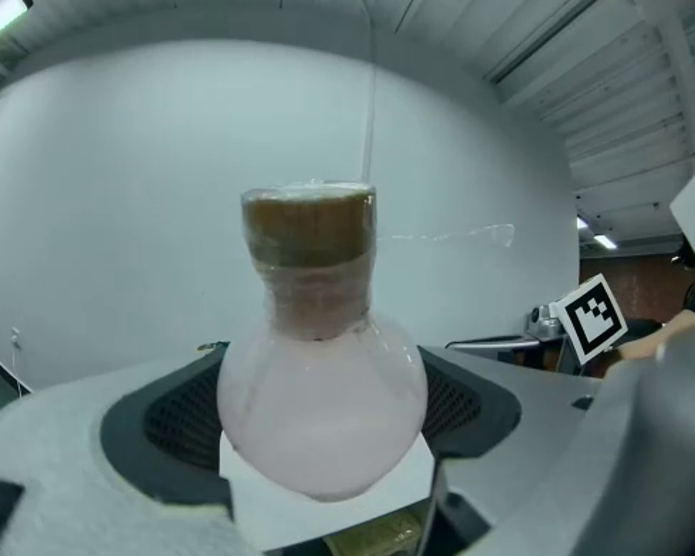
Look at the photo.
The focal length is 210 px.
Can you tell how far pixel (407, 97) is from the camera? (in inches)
33.5 in
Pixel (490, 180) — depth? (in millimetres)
1007 mm
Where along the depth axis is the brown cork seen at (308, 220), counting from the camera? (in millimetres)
49 mm
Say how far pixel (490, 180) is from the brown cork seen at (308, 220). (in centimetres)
134.7 cm
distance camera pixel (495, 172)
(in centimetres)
102.3 cm
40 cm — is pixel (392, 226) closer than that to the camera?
no
